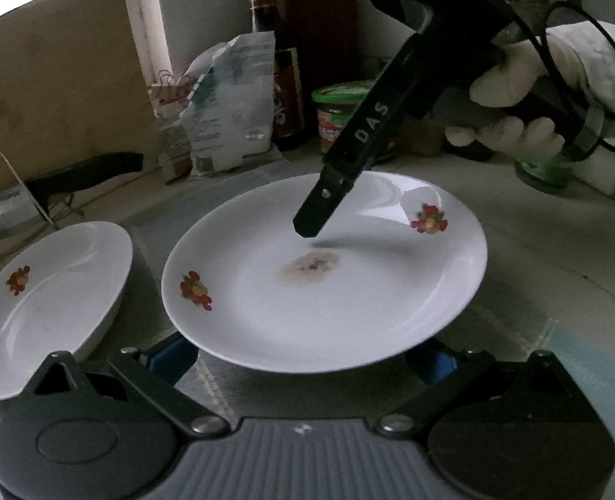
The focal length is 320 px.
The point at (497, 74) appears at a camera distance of 13 cm.
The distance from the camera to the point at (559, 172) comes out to 25 cm.
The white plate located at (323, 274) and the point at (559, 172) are 28 cm apart.
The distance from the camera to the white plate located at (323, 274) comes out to 18 cm.
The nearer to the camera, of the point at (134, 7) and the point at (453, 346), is the point at (453, 346).
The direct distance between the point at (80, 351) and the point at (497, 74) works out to 27 cm.
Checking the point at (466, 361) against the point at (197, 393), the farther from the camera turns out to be the point at (197, 393).
